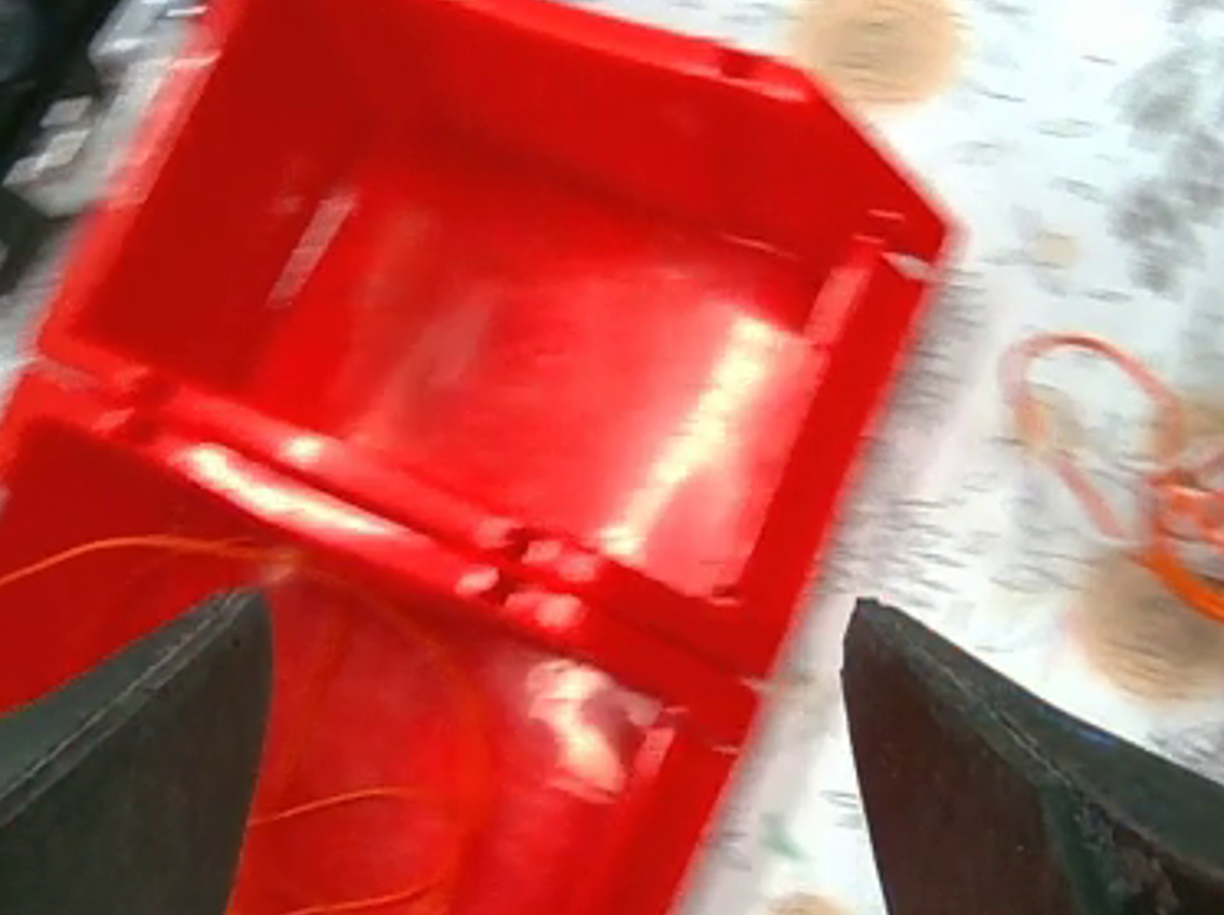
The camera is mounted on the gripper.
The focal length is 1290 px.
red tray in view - True
